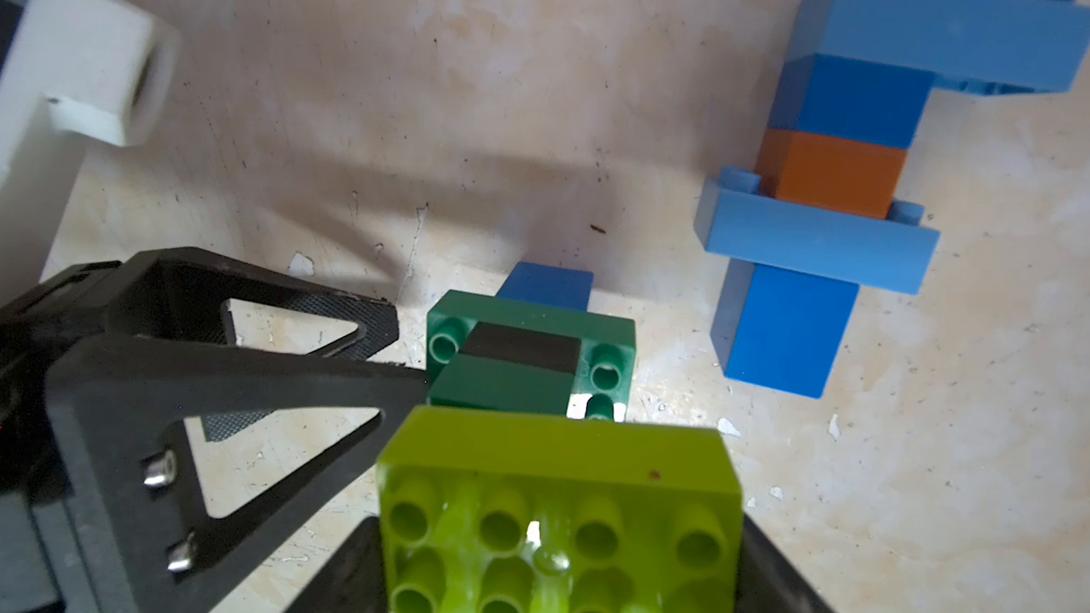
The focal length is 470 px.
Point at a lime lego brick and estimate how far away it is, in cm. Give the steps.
Pixel: (562, 527)
Edge pixels: (381, 518), (739, 549)
Apparent size = sqrt((739 - 381)**2 + (549 - 518)**2) = 359 px
Real size ~ 5.9 cm
Distance = focal length * real size / apparent size = 470 * 5.9 / 359 = 7.7 cm
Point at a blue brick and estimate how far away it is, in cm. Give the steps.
Pixel: (783, 313)
Edge pixels: (766, 386), (794, 271)
Apparent size = sqrt((794 - 766)**2 + (386 - 271)**2) = 118 px
Real size ~ 3.7 cm
Distance = focal length * real size / apparent size = 470 * 3.7 / 118 = 14.7 cm
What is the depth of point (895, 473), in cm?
19.2
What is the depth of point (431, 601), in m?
0.08
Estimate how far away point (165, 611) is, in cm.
10.8
